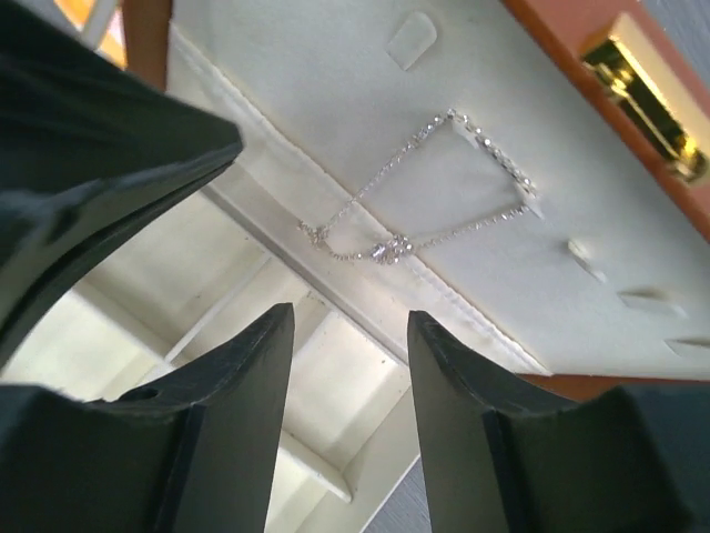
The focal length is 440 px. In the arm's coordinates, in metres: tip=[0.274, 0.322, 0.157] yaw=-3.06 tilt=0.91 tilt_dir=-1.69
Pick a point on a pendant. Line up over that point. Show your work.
Pendant: pixel (389, 250)
Where the gripper would land: (299, 295)
Offset right in the image ≈ 0.029 m
Offset up in the image ≈ 0.026 m
Image right, in the arm's axes = (cos(yaw), sin(yaw)) = (cos(-3.06), sin(-3.06)) = (-0.997, -0.082)
Image up, in the arm's axes = (-sin(yaw), cos(yaw)) = (0.082, -0.997)
Move = offset right × image right + offset up × image up = 0.029 × (-0.997, -0.082) + 0.026 × (0.082, -0.997) = (-0.027, -0.028) m
New position = tip + move = (0.274, 0.322) + (-0.027, -0.028) = (0.247, 0.294) m
Length of the move = √((-0.027)² + (-0.028)²) = 0.039 m
Lined up before the move (within 0.02 m)? 0.039 ≥ 0.02, so no
